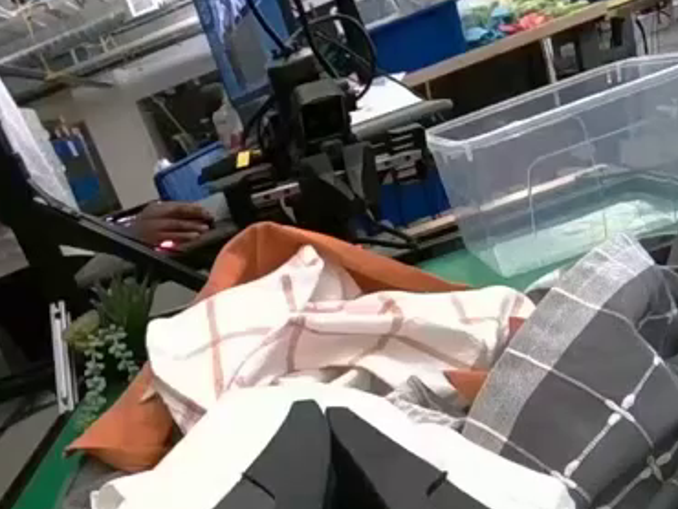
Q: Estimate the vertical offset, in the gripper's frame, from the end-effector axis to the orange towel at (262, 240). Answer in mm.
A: 46 down
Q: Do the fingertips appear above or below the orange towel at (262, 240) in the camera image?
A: below
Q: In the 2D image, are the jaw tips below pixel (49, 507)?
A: no
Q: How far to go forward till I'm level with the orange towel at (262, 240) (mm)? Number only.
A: 375
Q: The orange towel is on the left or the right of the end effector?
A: left
